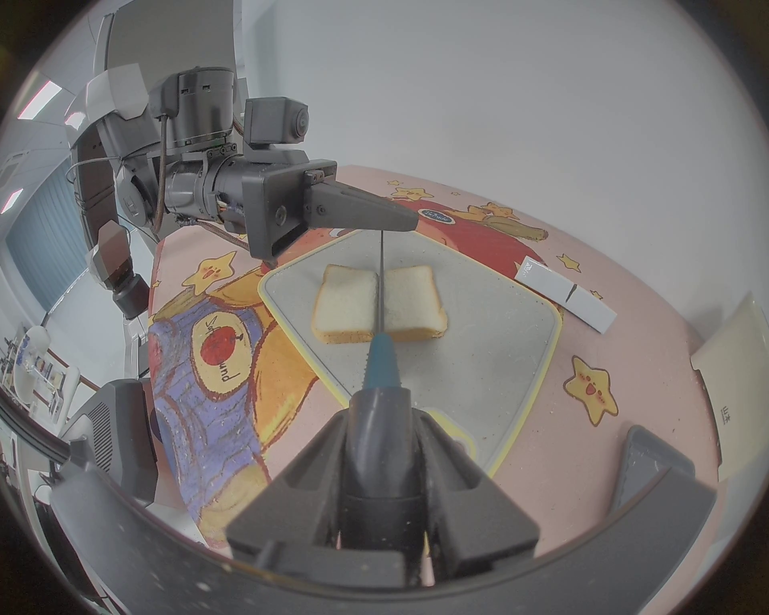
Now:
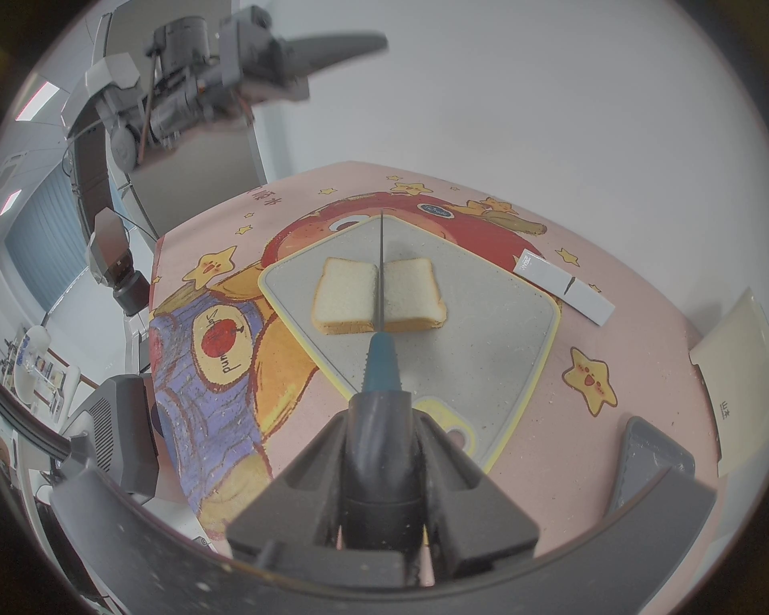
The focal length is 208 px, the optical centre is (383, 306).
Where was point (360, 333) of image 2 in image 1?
[360, 343]
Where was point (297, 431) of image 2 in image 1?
[297, 441]
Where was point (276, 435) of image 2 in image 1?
[275, 445]
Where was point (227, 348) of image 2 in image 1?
[226, 356]
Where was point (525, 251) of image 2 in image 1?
[526, 258]
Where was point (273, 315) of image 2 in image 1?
[272, 323]
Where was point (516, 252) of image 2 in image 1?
[517, 259]
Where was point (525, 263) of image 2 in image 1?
[527, 270]
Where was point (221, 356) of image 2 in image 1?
[220, 364]
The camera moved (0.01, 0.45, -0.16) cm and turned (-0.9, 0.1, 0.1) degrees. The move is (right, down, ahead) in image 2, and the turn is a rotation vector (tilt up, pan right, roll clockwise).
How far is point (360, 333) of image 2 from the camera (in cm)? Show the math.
Match in image 1: (360, 343)
Lens distortion: small
Without the rotation = (360, 343) rotated by (0.9, -0.1, -0.1) degrees = (360, 340)
Parallax in y = 340 - 333 = 7 px, too small to triangulate
Estimated depth ≈ 16.0 cm
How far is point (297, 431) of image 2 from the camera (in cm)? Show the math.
Match in image 1: (297, 441)
Lens distortion: too large to triangulate
Estimated depth ≈ 11.3 cm
